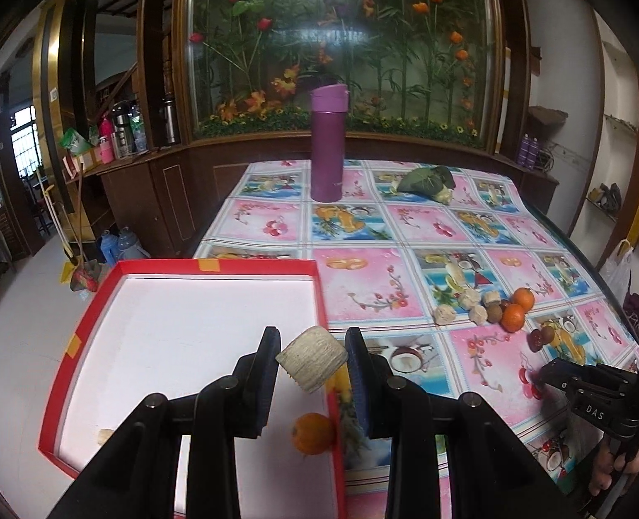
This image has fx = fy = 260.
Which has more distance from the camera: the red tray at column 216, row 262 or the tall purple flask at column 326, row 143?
The tall purple flask.

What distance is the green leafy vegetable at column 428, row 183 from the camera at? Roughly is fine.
50 cm.

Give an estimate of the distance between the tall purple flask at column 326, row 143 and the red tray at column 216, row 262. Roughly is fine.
28 cm.

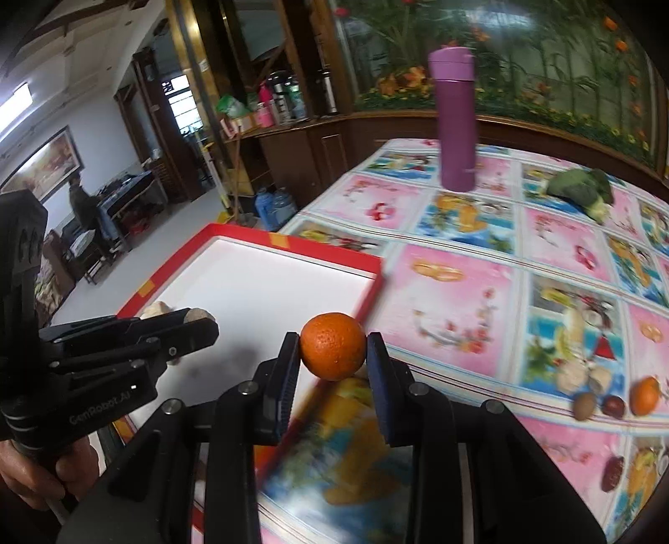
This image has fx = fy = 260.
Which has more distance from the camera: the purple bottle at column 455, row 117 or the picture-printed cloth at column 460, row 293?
The purple bottle.

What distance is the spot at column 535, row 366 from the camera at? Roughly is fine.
14 cm.

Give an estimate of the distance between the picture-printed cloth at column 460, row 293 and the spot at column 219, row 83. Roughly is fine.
215 cm.

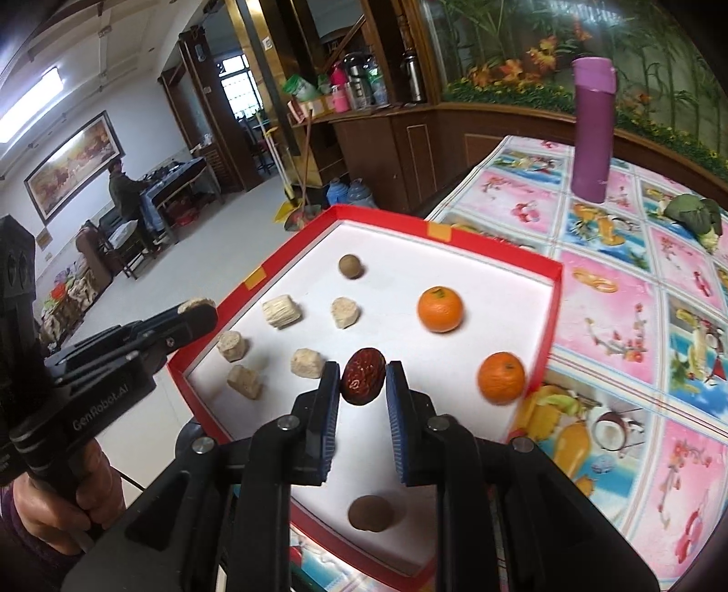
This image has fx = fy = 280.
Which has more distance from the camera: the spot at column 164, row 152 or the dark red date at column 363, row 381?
The spot at column 164, row 152.

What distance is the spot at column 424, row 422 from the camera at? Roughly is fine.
8 cm.

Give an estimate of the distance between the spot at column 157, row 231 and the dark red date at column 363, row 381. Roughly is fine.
373 cm.

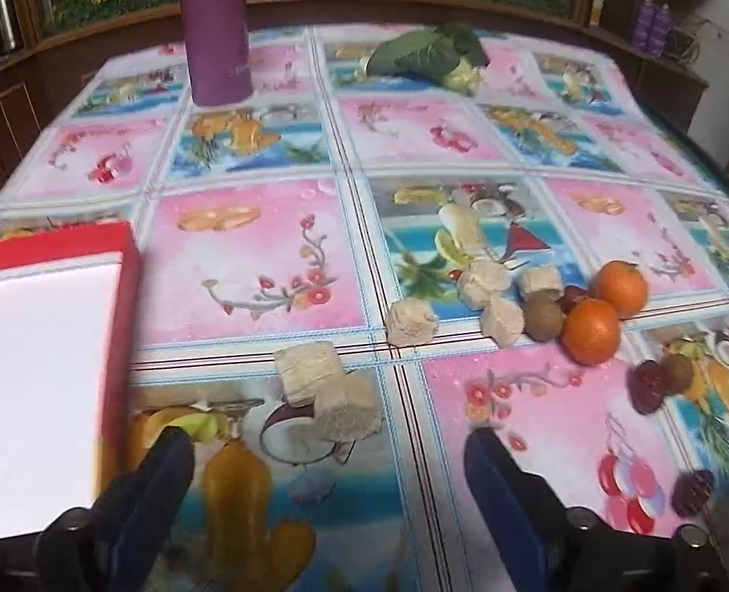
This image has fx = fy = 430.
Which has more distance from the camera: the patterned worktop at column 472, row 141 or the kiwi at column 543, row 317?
The patterned worktop.

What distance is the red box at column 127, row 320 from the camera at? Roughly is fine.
19 cm.

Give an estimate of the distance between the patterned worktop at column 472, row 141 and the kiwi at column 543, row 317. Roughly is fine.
21 cm.

